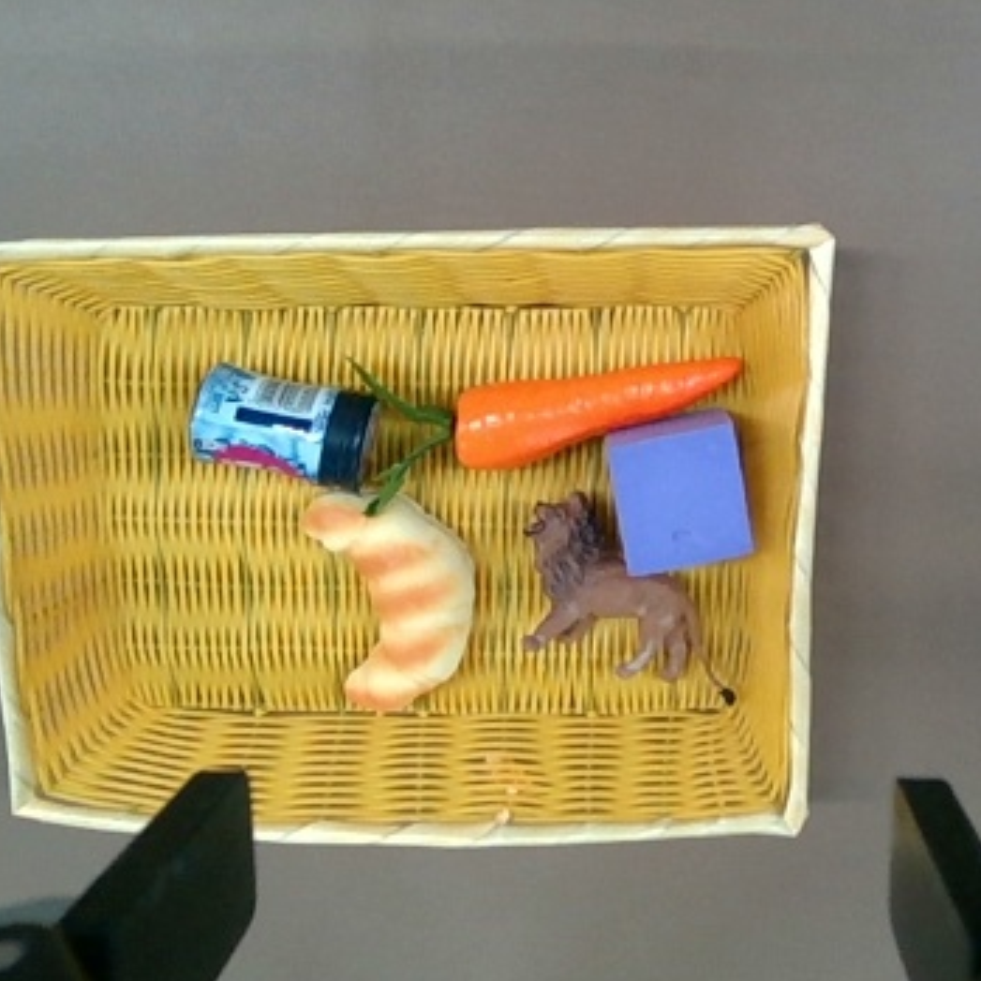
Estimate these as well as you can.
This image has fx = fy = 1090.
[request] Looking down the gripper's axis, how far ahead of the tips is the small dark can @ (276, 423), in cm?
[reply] Approx. 34.3 centimeters.
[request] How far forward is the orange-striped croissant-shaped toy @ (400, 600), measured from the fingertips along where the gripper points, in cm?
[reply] Approx. 35.7 centimeters.
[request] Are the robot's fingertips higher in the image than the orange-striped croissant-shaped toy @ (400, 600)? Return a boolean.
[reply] False.
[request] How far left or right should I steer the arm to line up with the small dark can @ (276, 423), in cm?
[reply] 16.1 centimeters left.
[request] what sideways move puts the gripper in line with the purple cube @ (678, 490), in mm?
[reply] 24 millimeters right.
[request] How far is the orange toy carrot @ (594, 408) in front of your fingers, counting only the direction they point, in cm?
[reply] Approx. 36.3 centimeters.
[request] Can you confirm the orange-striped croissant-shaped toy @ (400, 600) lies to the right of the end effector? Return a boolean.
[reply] False
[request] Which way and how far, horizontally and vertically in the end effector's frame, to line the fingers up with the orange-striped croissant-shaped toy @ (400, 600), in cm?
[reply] 10.9 centimeters left; 7.6 centimeters down.
